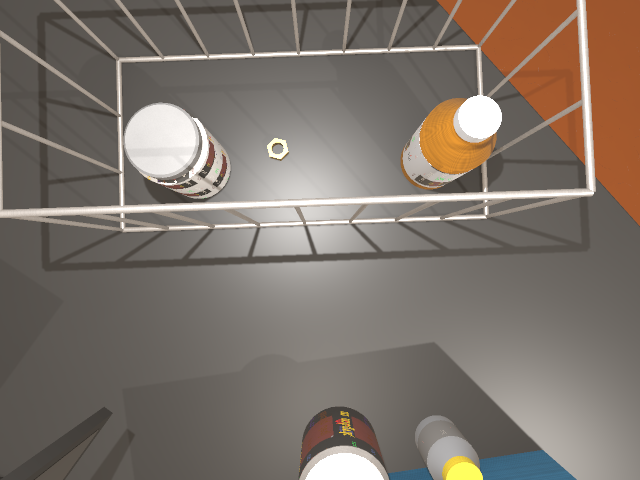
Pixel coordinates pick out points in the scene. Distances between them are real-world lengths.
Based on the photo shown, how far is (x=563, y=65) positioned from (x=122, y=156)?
1220mm

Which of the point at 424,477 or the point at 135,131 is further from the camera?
the point at 424,477

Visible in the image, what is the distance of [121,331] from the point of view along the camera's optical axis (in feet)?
1.626

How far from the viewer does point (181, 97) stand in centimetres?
50.3

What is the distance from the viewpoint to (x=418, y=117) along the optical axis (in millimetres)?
502

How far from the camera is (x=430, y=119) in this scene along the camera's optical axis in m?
0.384

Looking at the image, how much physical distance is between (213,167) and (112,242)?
0.500 ft

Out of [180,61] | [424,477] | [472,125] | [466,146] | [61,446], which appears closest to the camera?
[61,446]

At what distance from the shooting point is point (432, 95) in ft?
1.649

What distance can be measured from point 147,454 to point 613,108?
4.459 ft

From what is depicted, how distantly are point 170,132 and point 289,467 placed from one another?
1.120ft

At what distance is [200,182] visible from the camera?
1.391 ft

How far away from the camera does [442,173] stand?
0.409m

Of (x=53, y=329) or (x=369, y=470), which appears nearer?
(x=369, y=470)

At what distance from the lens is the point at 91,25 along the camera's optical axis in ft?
1.657

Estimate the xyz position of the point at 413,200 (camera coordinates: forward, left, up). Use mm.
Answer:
(302, -57, 24)

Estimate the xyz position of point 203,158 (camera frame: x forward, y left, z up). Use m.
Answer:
(0.393, 0.093, 0.065)
